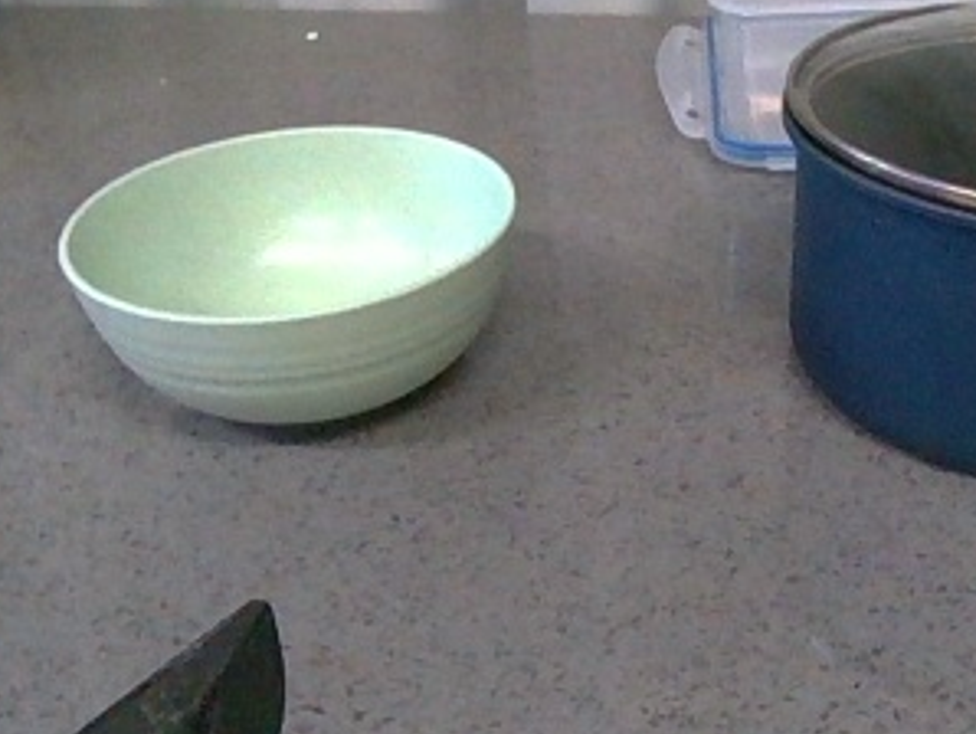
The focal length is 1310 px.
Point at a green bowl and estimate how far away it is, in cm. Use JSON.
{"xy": [286, 273], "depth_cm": 44.5}
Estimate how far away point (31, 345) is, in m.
0.435
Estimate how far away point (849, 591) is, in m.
0.329
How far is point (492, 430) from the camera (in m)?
0.389
